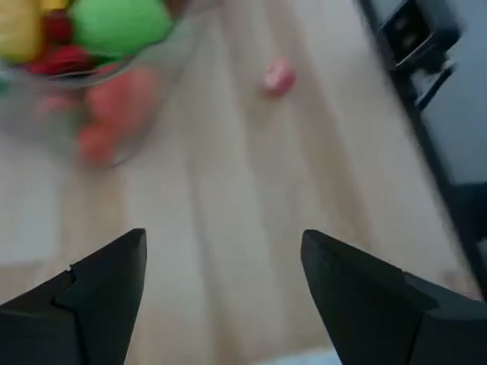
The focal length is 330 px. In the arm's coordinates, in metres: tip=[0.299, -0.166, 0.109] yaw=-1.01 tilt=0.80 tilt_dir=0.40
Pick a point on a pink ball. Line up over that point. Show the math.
Pink ball: pixel (279, 81)
Going straight down, the gripper lands at: (184, 287)
Offset right in the image ≈ 0.067 m
Offset up in the image ≈ 0.150 m
Image right, in the arm's axes = (cos(yaw), sin(yaw)) = (cos(-1.01), sin(-1.01)) = (0.532, -0.847)
Image up, in the arm's axes = (-sin(yaw), cos(yaw)) = (0.847, 0.532)
Move = offset right × image right + offset up × image up = 0.067 × (0.532, -0.847) + 0.150 × (0.847, 0.532) = (0.163, 0.023) m
Goal = tip + move = (0.299, -0.166) + (0.163, 0.023) = (0.462, -0.143) m
Length of the move = √(0.163² + 0.023²) = 0.165 m
Already lined up (within 0.02 m)? 0.165 ≥ 0.02, so no
